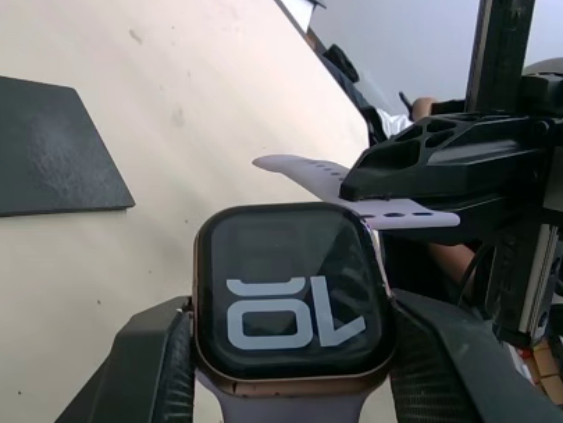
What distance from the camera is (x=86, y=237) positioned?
0.20m

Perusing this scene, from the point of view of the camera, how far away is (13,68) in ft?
0.72

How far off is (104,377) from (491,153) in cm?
11.5

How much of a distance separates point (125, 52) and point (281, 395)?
0.27m

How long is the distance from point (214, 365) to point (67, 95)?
0.611 feet

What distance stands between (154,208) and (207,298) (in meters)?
0.16

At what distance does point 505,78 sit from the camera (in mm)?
182

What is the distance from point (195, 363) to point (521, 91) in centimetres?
14.6

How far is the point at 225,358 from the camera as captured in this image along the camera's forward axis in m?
0.09

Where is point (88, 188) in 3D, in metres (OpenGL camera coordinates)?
(-0.076, 0.009, -0.212)

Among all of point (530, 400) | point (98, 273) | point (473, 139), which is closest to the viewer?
point (530, 400)

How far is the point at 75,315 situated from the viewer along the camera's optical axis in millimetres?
177

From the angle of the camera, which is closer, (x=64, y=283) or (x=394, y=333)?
(x=394, y=333)

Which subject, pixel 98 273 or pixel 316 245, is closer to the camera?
pixel 316 245

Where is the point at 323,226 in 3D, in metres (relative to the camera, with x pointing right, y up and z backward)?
(0.008, -0.003, -0.107)

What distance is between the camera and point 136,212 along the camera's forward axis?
0.770 feet

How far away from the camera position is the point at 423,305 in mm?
90

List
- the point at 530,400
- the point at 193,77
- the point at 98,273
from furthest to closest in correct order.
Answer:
the point at 193,77 > the point at 98,273 > the point at 530,400

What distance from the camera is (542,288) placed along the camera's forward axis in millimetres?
180

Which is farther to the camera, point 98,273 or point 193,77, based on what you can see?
point 193,77

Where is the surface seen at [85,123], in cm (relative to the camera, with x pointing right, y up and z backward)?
(-8.6, 3.8, -23.7)

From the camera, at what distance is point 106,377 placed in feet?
0.23

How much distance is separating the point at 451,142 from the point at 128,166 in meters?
0.15
